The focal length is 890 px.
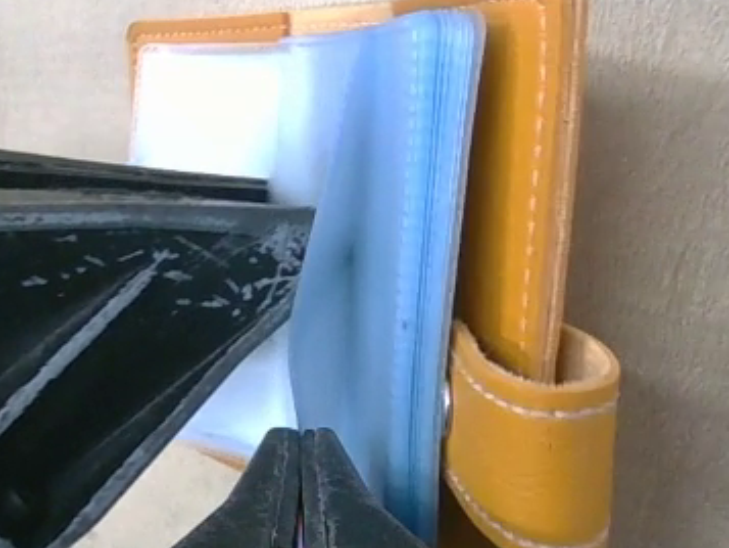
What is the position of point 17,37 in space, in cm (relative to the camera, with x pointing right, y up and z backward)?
(-11.0, 7.4, -28.2)

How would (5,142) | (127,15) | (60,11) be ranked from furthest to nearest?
(5,142) > (60,11) > (127,15)

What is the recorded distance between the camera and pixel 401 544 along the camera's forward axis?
9.3cm

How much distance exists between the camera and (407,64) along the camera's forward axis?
0.381 ft

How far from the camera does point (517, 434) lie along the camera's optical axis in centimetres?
10.5

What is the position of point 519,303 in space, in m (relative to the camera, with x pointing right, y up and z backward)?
(0.019, -0.004, -0.111)

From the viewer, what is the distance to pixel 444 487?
0.12 meters

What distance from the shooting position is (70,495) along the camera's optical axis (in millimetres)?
143

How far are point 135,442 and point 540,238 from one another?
0.08 metres

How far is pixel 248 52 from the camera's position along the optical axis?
0.599ft

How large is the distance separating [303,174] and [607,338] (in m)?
0.06

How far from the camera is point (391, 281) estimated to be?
0.398 feet

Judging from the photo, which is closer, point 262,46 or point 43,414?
point 43,414

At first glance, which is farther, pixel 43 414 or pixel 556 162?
pixel 43 414

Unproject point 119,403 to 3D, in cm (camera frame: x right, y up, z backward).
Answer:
(-4.1, -2.2, -14.6)

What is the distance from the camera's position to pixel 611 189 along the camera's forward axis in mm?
140

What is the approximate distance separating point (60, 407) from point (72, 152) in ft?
0.47

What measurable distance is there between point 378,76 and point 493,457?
0.05m

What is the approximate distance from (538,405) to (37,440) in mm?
83

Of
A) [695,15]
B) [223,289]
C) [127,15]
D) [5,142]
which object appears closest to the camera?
[695,15]

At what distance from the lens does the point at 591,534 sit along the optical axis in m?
0.11

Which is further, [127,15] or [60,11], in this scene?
[60,11]
